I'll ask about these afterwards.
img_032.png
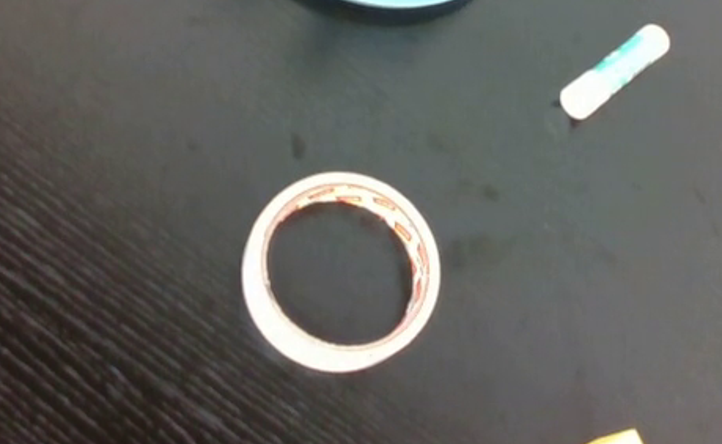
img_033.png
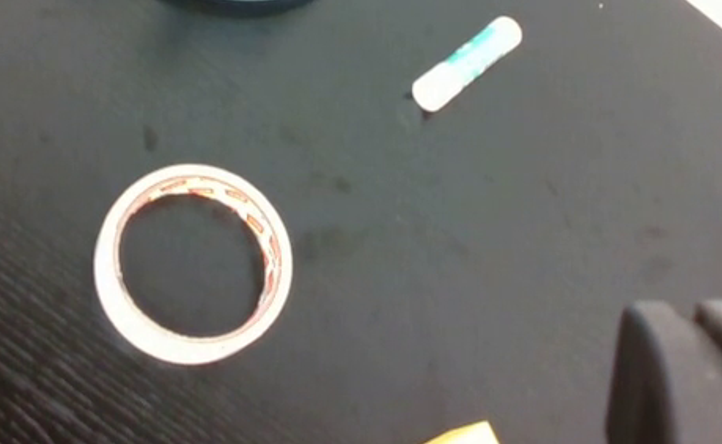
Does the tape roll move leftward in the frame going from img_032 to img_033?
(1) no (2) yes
(2) yes
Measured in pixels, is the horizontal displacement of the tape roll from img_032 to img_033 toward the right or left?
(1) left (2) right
(1) left
